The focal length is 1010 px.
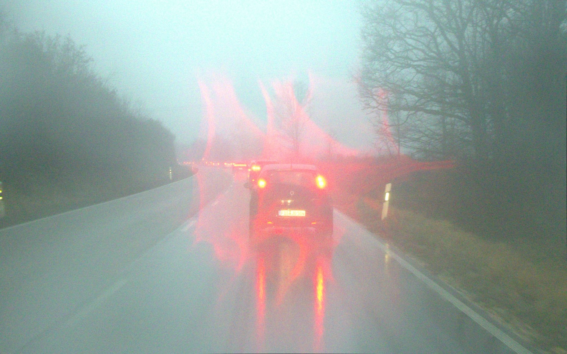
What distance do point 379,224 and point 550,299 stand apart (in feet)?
43.2

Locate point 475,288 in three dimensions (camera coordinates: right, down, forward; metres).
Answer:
(2.34, 1.38, 12.26)

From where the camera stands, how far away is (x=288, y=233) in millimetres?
18870

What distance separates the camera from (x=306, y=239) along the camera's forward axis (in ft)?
62.0

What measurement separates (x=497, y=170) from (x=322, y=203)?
2923 cm

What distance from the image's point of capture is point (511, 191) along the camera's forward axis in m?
45.9

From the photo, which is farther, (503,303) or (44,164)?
(44,164)

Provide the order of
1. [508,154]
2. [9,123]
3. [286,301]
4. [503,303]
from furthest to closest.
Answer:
[508,154] > [9,123] > [286,301] > [503,303]

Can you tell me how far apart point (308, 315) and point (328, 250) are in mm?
1278

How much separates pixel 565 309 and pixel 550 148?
157 ft

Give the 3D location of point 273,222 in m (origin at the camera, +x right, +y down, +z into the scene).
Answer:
(-0.15, 0.91, 18.92)

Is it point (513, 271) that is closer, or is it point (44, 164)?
point (513, 271)

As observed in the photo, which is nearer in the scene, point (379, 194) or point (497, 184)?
point (379, 194)

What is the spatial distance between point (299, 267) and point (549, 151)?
1588 inches

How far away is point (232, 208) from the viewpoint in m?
18.8

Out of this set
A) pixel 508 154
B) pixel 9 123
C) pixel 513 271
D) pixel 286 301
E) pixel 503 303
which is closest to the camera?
pixel 503 303

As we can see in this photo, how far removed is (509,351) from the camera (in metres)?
8.40

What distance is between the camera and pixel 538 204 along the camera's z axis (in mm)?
45543

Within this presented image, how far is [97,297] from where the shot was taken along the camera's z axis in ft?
36.2

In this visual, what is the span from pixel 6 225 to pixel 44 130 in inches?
838

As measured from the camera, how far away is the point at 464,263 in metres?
15.2

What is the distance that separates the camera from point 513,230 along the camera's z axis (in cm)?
4437

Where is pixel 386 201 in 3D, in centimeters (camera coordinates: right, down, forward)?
(255, 68, 2461)
